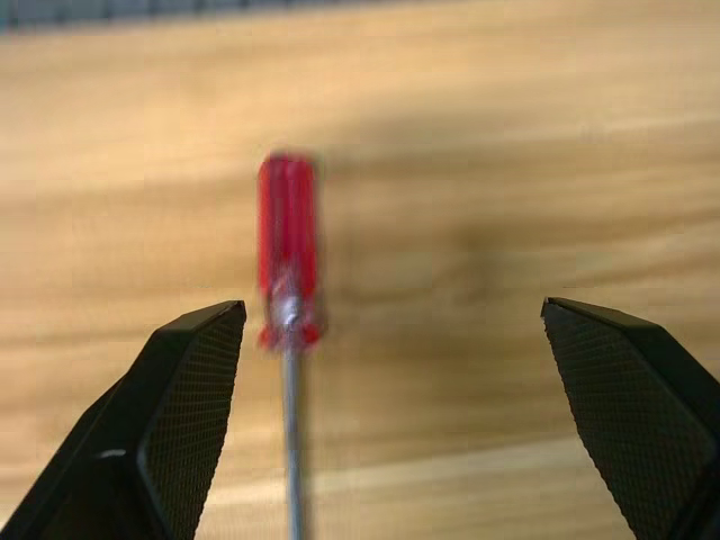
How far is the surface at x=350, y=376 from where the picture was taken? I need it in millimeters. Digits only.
181
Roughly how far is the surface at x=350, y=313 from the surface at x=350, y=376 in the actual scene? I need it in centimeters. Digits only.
2.6
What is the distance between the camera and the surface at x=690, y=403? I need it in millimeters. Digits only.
60
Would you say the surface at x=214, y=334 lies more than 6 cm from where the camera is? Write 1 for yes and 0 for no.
1
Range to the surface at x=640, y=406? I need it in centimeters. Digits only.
6.9
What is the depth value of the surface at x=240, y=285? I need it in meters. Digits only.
0.192
